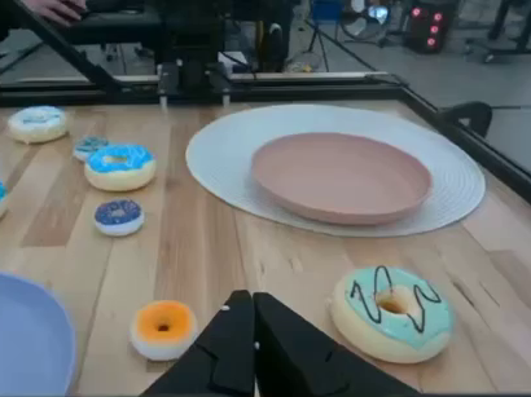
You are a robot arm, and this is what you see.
Input: Were the two exactly the same model, which would appear tinier in this gripper's view, the orange donut at (165, 329) or the blue-iced donut at (122, 163)?
1: the orange donut
2: the blue-iced donut
Output: 2
Input: With y growing downward, would a filter keeping objects whose y is greater than the y of the blue-iced donut at (122, 163) keep the orange donut at (165, 329)?
1: yes
2: no
Output: 1
Input: In a nearest-first ordering of the orange donut at (165, 329) and the blue-iced donut at (122, 163) by distance from the camera, would placing the blue-iced donut at (122, 163) first be wrong or correct?
1: wrong
2: correct
Output: 1
